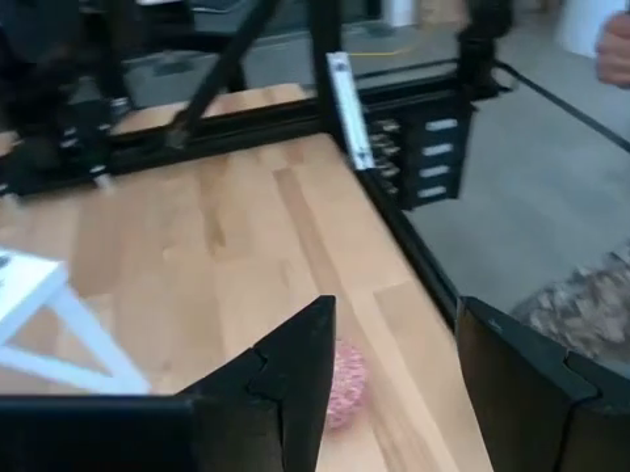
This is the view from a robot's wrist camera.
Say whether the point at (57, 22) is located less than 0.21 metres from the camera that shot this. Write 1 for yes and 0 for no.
0

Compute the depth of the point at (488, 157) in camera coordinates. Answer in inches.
roughly 77.1 inches

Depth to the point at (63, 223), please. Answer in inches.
roughly 20.5 inches

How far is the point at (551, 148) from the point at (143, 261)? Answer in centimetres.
roughly 207.3 centimetres

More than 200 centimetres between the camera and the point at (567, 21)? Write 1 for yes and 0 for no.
1

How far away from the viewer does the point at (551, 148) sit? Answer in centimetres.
roughly 197.8 centimetres

